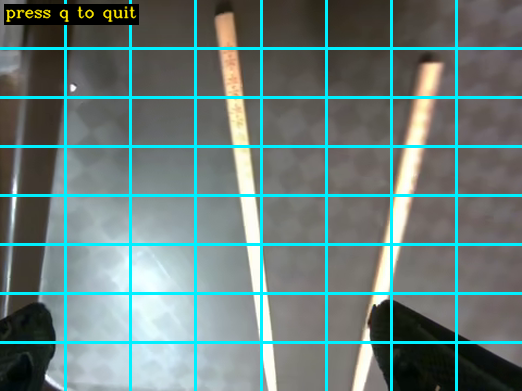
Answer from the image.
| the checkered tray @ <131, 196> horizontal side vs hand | left |
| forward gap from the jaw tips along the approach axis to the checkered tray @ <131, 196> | 0.082 meters |
